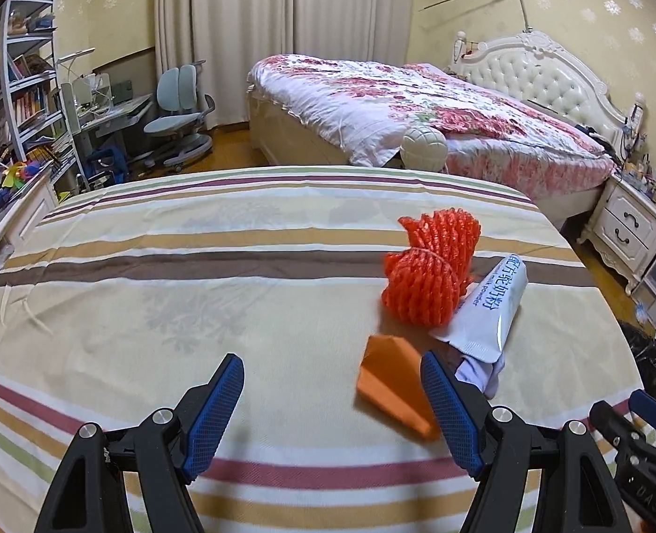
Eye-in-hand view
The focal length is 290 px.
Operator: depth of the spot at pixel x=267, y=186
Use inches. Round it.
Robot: About 12in.
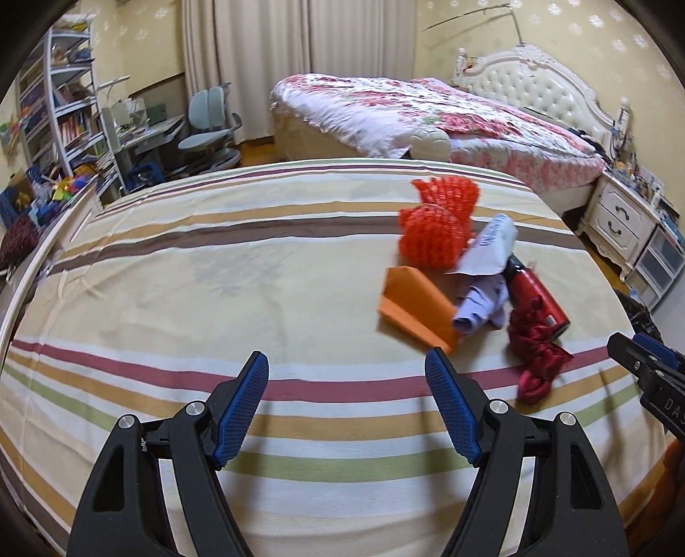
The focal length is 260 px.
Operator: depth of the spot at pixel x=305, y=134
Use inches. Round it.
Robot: About 45in.
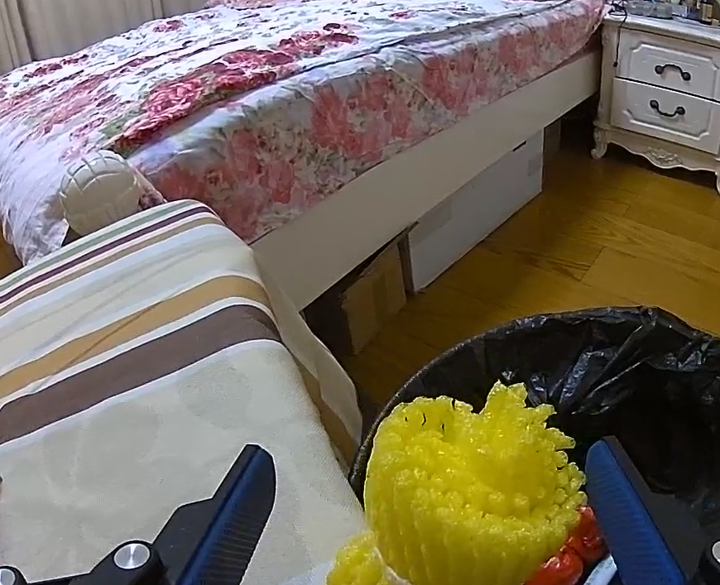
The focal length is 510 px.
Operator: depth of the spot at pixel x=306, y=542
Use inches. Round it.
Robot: About 6in.
